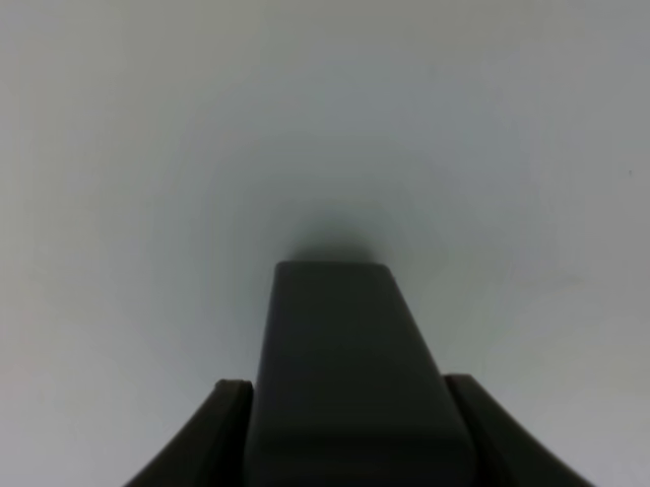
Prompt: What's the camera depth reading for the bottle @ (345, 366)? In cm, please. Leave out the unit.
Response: 10.4

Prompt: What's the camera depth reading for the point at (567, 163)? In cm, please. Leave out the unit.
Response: 17.3

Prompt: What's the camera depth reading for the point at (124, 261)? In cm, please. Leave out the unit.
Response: 17.1

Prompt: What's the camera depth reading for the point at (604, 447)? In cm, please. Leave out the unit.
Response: 19.7

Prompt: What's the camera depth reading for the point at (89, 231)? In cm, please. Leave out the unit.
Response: 16.9

